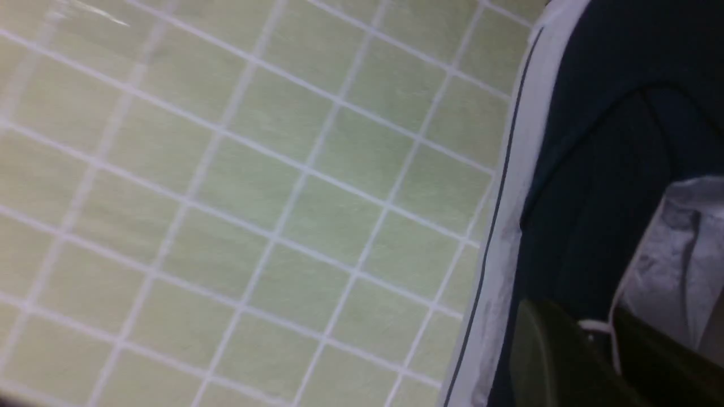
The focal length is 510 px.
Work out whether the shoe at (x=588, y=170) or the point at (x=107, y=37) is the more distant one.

point at (x=107, y=37)

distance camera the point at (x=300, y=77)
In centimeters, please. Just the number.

26.6

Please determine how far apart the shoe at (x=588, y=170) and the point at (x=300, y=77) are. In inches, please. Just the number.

6.9

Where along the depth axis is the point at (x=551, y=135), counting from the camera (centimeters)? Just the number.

13.8

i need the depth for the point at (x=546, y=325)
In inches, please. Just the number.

4.0

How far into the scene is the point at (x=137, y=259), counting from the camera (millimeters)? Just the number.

263

